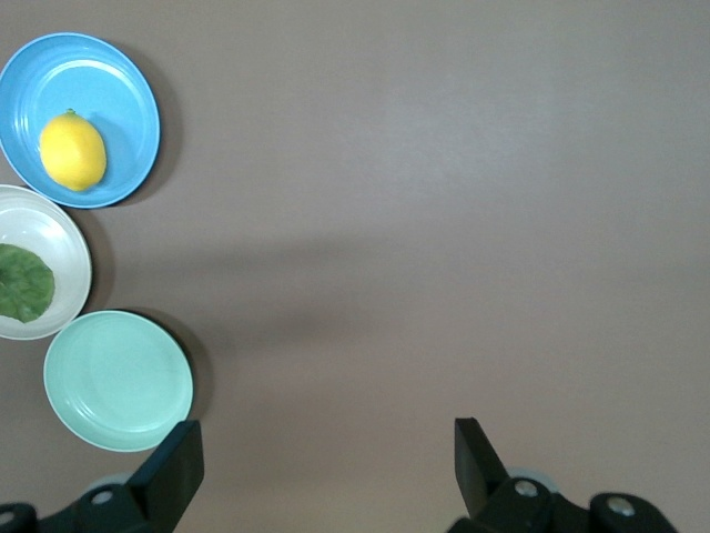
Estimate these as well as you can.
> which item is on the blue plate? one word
Lemon
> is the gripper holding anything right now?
No, the jaws are open with nothing held between them.
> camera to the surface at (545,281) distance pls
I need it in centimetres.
54.1
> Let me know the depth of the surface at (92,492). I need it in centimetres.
10.3
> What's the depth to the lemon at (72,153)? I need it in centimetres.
47.2
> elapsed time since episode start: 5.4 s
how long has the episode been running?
It has been running for 5.4 s.
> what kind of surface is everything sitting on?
A plain, smooth grey-beige surface.
